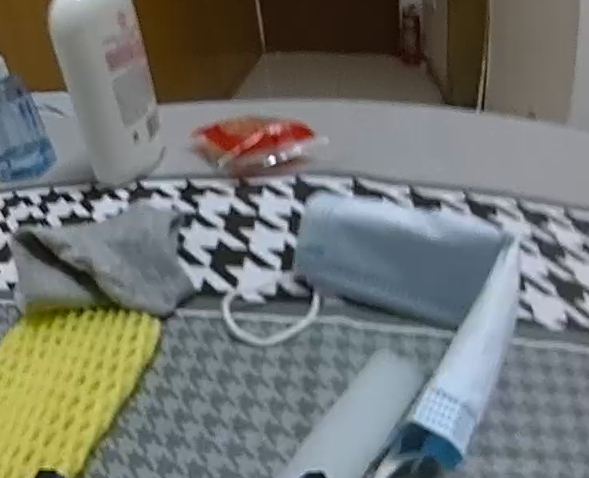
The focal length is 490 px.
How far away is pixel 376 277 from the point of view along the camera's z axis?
204 mm

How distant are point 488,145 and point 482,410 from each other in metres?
0.279

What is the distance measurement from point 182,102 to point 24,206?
70.59 inches

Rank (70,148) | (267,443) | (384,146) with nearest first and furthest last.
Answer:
(267,443), (384,146), (70,148)

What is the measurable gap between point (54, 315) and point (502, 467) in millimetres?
195

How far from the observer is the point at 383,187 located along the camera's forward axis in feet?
0.993

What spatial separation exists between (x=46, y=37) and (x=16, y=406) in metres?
1.417

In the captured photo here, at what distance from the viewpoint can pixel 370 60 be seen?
344.3 centimetres

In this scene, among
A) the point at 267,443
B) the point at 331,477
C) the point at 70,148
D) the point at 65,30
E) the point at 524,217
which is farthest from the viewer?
the point at 70,148

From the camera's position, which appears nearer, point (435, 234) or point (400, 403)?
point (400, 403)

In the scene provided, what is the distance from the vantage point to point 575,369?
184mm

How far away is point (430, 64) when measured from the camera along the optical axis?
10.151 feet

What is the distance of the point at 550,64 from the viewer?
117.6 cm

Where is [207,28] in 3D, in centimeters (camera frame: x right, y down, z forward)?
(-37.7, -108.9, 232.0)

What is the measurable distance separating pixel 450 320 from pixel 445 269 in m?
0.024

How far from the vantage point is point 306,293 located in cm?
22.3

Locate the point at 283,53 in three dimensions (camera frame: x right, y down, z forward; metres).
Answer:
(-0.023, -1.462, 3.671)

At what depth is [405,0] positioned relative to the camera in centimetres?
329.5

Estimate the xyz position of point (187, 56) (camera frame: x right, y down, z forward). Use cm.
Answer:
(-42.4, -83.0, 205.6)

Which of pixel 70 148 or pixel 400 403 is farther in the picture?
pixel 70 148

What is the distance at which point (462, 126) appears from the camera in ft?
1.293

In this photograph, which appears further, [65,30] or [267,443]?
[65,30]

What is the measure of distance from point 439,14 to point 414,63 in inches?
28.18
